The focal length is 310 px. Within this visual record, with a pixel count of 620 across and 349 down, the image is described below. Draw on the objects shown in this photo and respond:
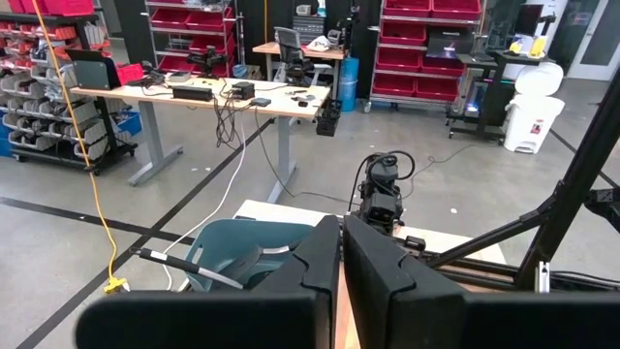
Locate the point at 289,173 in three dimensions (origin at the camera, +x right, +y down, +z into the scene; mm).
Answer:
(-205, -38, 2757)

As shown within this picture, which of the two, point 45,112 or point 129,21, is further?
point 129,21

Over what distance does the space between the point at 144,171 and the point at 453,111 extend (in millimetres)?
3763

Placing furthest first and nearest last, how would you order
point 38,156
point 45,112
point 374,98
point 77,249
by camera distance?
point 374,98
point 38,156
point 45,112
point 77,249

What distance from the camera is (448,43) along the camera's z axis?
155.14 inches

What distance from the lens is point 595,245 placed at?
7.243 ft

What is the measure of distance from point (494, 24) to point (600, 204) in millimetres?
3794

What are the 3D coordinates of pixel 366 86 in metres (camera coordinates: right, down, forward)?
(0.789, -1.320, 4.570)

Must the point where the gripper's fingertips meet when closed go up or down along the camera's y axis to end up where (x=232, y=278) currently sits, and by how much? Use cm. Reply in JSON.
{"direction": "down", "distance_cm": 20.1}

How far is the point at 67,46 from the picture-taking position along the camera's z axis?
2295 millimetres

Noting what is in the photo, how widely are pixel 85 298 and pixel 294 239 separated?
159.7 cm

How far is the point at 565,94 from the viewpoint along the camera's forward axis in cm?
506.6

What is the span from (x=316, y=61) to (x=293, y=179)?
1.827 m

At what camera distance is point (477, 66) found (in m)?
3.416

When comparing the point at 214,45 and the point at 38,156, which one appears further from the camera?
the point at 214,45

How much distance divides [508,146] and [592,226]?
52.97 inches

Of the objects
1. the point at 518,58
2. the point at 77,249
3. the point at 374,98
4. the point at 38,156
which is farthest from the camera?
the point at 374,98

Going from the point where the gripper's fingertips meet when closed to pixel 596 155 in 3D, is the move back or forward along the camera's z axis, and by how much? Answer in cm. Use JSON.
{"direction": "forward", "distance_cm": 43.6}

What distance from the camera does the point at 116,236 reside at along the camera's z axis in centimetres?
210.1

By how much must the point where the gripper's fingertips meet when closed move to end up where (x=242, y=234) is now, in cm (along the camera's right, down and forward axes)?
(-17.4, 11.4, 62.5)

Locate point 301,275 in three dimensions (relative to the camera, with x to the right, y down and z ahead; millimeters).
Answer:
(-2, 20, 65)

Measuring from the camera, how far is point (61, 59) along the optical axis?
2.251 m

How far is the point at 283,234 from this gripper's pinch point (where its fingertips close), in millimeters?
631

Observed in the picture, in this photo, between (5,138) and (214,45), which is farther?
(214,45)

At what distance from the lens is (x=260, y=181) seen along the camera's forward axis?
279.0 centimetres

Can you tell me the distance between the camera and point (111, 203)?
2411 millimetres

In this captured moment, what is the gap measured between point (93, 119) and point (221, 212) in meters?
1.431
